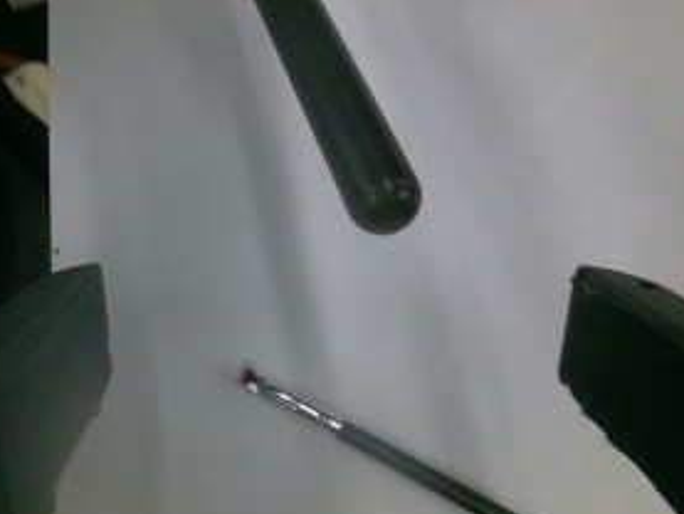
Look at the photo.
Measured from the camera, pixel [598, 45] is 18.1cm away.
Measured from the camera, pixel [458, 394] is 16.4cm away.
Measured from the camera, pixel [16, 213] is 24.8cm away.
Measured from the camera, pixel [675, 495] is 7.5cm away.
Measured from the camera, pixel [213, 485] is 16.2cm away.
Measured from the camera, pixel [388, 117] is 18.1cm away.
